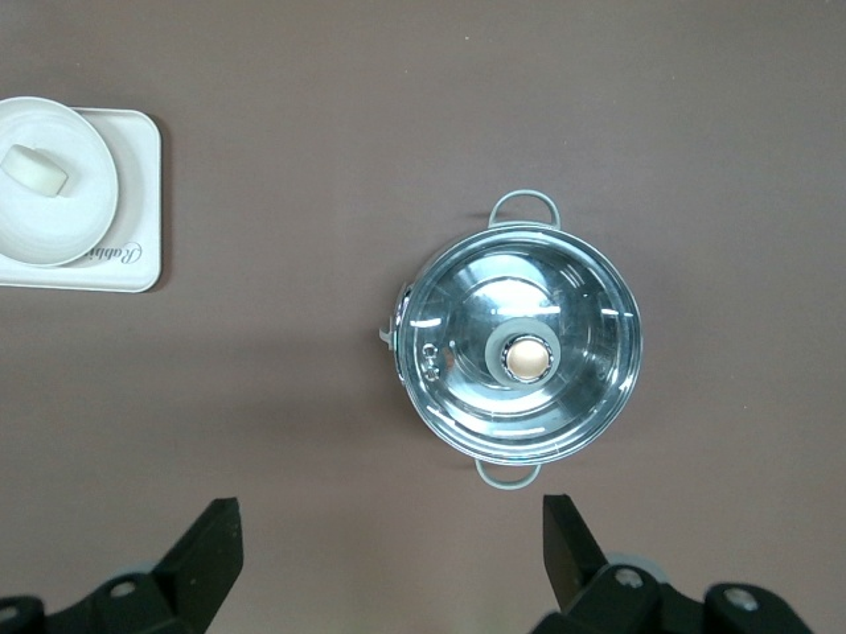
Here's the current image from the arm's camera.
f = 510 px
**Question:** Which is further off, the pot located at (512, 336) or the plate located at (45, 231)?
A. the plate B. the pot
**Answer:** A. the plate

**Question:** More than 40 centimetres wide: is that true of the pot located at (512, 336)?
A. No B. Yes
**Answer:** A. No

